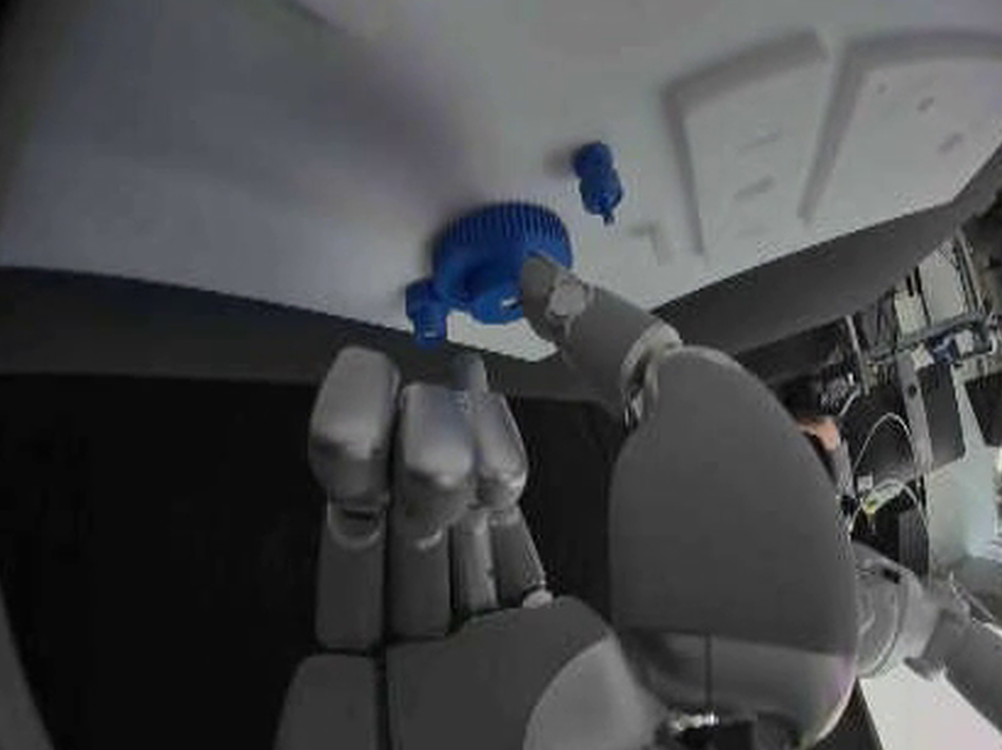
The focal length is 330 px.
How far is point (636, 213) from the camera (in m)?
0.13
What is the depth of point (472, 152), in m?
0.09
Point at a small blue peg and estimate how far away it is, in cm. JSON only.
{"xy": [599, 182], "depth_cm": 9.1}
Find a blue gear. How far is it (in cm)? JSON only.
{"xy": [485, 260], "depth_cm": 11.8}
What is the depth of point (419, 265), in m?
0.13
